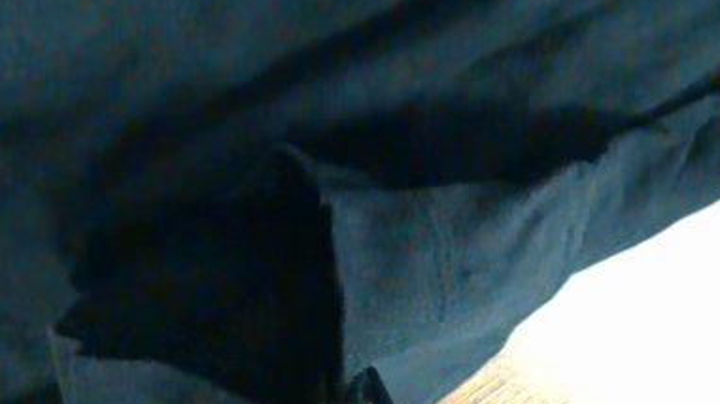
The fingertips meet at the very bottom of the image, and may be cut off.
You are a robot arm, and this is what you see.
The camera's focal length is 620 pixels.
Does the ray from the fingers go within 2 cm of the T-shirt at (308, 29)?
No
